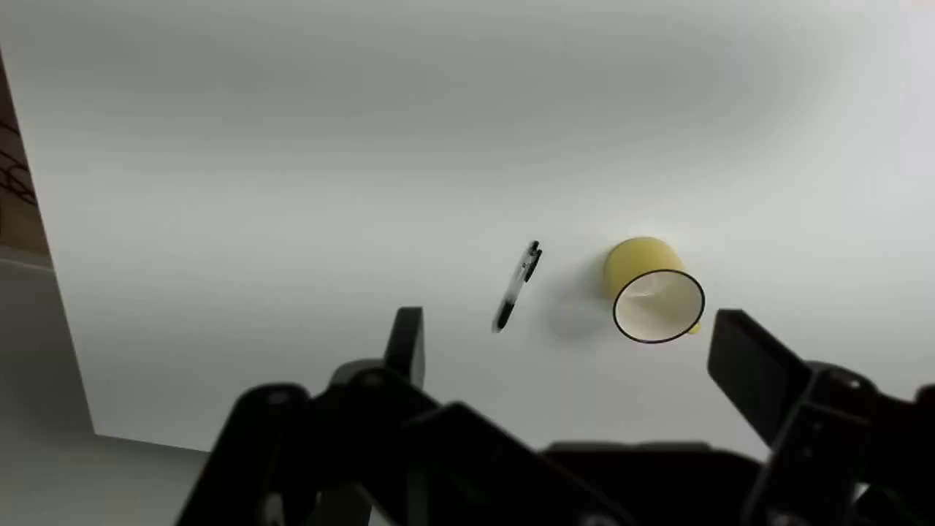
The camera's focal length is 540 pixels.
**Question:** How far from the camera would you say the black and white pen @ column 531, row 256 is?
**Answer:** 64cm

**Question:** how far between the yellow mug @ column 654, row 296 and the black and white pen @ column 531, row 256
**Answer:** 15cm

